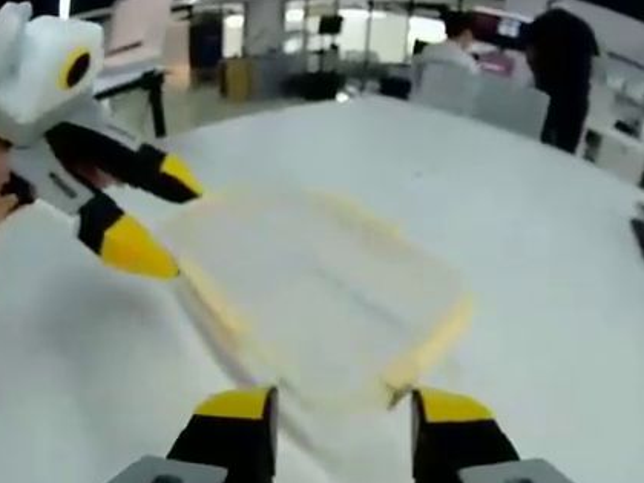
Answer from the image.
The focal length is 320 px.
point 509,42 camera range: 220.1 centimetres
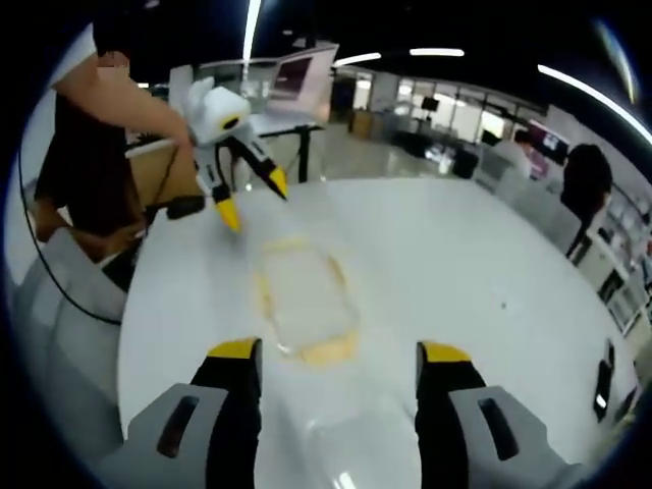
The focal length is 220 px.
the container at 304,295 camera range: 27.3 centimetres
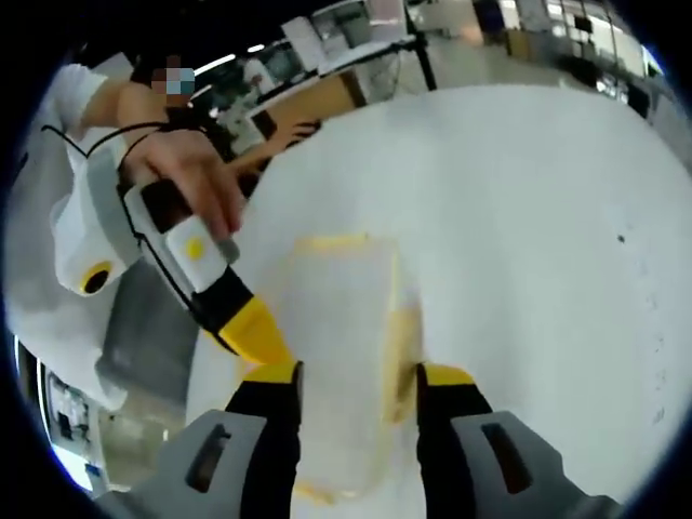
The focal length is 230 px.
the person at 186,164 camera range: 10.0 centimetres
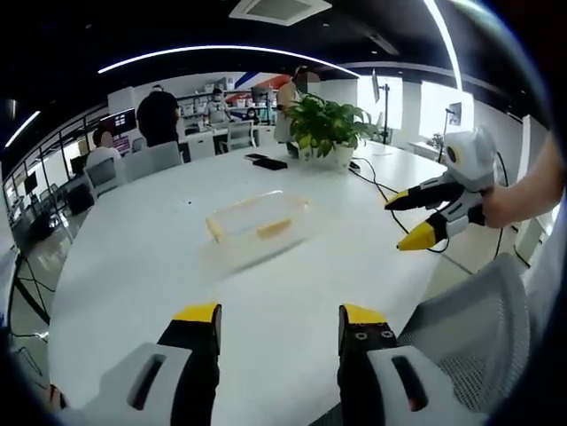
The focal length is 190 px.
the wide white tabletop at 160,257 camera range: 32.3 centimetres
